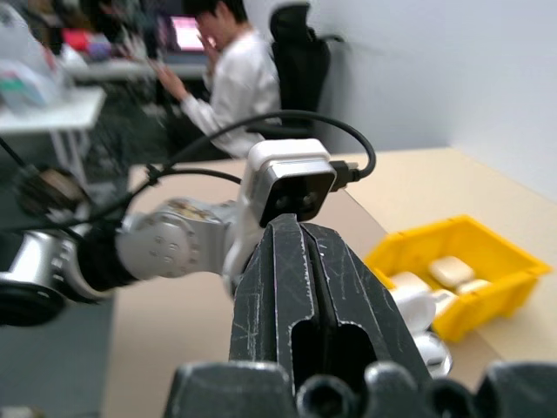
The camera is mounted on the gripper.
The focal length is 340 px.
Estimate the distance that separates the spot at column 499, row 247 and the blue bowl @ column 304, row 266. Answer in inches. Not in the image.
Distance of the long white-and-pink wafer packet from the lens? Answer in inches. No long white-and-pink wafer packet in this image.
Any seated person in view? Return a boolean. True
